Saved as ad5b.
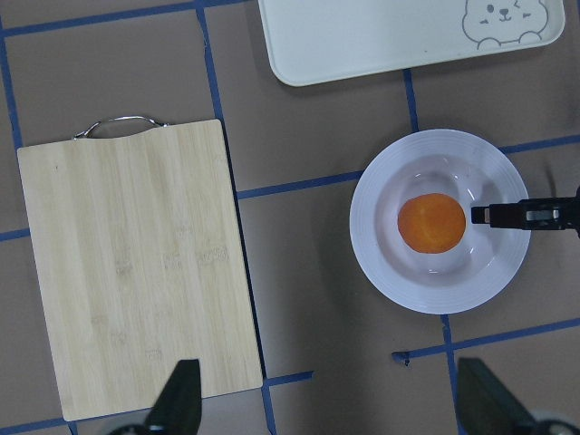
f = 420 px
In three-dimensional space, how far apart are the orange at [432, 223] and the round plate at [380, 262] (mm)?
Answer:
80 mm
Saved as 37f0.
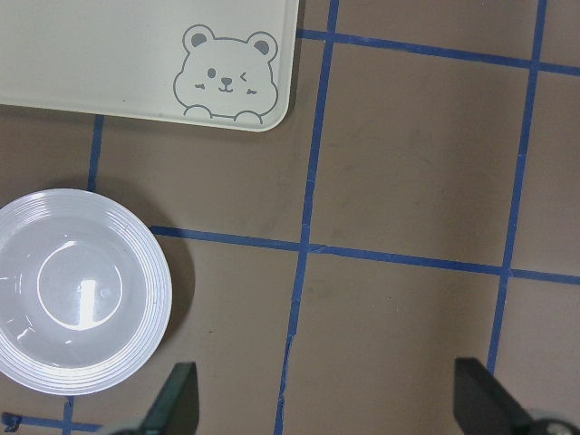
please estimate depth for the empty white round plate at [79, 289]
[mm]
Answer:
476 mm
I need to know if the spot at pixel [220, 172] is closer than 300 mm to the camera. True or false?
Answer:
false
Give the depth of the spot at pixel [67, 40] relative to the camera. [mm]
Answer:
465 mm
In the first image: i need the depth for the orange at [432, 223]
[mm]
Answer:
464 mm
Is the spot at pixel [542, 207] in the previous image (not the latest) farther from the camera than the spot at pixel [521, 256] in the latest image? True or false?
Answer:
false
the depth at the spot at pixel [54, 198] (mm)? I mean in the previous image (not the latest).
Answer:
501 mm
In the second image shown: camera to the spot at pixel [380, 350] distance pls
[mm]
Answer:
494 mm
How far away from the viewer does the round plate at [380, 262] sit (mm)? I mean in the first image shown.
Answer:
508 mm
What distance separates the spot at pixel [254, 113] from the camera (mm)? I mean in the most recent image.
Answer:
474 mm
